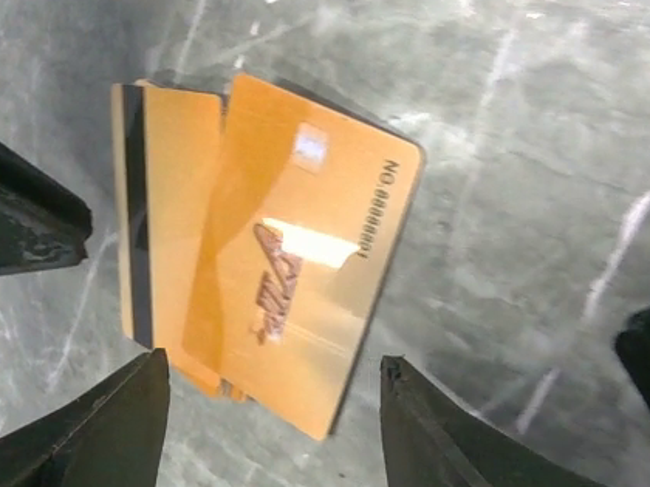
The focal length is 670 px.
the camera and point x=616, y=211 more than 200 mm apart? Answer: No.
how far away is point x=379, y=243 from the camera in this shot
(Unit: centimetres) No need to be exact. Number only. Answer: 16
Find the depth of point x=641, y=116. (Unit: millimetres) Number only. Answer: 117
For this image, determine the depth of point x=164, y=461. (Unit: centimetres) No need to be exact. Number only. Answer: 25
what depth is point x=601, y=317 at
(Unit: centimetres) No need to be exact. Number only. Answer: 13
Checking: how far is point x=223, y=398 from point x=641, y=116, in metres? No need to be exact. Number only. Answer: 0.15
